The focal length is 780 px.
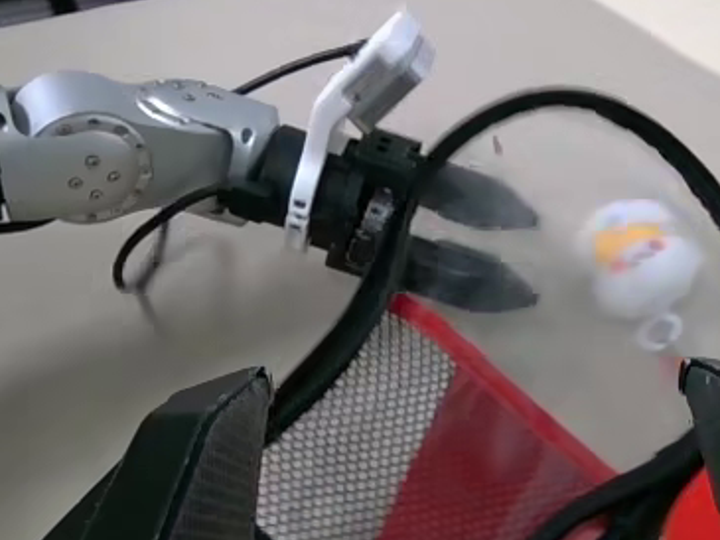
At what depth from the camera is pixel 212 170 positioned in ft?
1.194

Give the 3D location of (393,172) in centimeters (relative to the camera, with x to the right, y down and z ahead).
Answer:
(1.6, -4.4, 35.8)

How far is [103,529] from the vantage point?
6.6 centimetres

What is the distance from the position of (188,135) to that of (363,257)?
9.5 centimetres

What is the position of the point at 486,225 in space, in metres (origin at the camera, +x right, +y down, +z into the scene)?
(0.064, -0.022, 0.391)

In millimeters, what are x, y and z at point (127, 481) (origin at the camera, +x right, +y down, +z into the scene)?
(-21, 20, 72)

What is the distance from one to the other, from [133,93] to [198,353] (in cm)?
14.0

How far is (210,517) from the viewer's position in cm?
7.5

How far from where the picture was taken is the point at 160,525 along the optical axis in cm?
6.6

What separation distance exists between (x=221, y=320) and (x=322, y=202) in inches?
4.34

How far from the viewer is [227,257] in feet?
1.523

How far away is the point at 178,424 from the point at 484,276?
31.1 centimetres

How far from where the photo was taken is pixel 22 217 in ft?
1.125

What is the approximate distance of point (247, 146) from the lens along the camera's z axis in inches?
14.25

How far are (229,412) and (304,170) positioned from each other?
27.8cm

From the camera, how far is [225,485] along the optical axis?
8.1 centimetres

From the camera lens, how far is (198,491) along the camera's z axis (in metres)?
0.072
